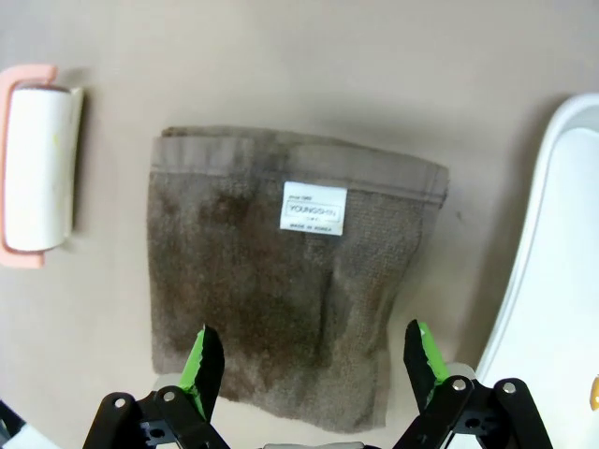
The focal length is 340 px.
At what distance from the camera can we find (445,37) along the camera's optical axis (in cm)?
14.9

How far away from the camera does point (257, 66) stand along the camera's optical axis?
17.4cm

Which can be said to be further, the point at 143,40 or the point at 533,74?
the point at 143,40

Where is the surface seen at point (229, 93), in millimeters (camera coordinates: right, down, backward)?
(-39, -78, -180)

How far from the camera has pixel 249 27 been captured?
0.559ft

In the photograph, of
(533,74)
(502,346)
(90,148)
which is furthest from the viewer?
(90,148)

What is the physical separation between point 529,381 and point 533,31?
211mm

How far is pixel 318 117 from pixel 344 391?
153mm

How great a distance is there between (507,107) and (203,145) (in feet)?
0.54

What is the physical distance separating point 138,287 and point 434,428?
20.7 cm

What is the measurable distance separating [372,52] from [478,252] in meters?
0.12

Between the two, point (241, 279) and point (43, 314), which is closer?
point (241, 279)

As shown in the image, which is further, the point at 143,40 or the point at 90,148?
the point at 90,148

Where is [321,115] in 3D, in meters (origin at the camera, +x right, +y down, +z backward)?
(0.011, -0.061, -0.172)

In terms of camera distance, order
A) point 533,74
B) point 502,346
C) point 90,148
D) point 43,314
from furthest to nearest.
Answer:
point 43,314, point 90,148, point 502,346, point 533,74

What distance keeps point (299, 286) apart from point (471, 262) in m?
0.09

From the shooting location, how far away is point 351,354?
0.575ft

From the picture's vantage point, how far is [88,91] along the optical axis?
20.1 centimetres

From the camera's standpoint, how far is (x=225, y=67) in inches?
7.00

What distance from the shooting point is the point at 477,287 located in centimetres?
16.9

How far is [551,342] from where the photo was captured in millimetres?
161

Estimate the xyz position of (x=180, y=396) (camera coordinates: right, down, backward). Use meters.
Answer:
(-0.037, 0.051, -0.093)

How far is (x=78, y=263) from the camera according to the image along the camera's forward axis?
0.23 metres
